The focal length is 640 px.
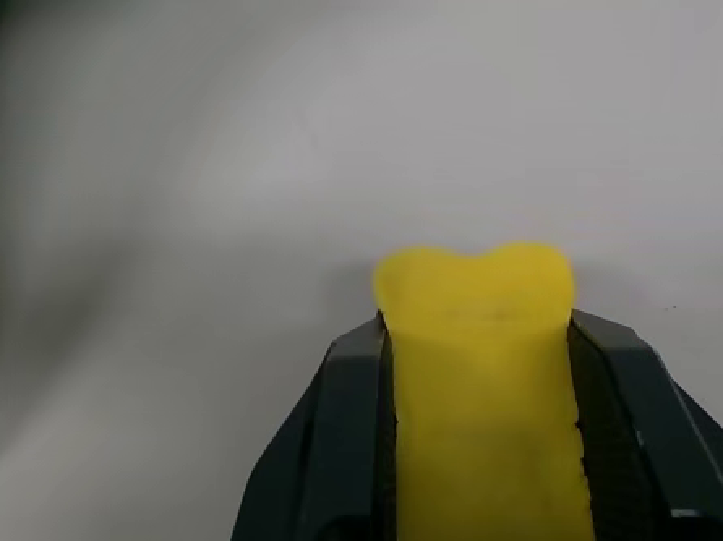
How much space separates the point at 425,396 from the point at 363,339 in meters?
0.01

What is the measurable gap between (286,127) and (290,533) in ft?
0.29

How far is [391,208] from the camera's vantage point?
122 millimetres

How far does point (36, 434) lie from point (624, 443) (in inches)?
3.41

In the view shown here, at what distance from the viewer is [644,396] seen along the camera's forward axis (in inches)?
2.68

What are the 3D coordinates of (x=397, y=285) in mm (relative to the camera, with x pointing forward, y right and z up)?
(99, 6, -2)

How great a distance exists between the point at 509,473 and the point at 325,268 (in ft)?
0.17

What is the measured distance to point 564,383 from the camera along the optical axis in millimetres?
89

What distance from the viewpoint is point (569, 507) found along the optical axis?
0.08 metres

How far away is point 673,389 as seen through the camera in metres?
0.07

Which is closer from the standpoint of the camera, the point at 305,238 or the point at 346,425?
the point at 346,425

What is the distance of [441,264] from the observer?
0.334 feet

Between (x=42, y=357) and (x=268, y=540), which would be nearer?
(x=268, y=540)

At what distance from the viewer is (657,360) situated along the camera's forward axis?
0.239 ft

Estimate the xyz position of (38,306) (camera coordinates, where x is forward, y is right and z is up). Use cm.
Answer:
(11.2, -5.4, -0.6)

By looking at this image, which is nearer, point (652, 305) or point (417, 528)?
point (417, 528)

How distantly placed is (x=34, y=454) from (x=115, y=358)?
18mm

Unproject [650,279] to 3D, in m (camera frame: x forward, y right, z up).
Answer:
(0.114, 0.053, -0.002)

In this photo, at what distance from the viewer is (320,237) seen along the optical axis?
0.12 meters

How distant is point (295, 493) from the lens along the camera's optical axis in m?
0.07

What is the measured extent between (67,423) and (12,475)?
10 millimetres
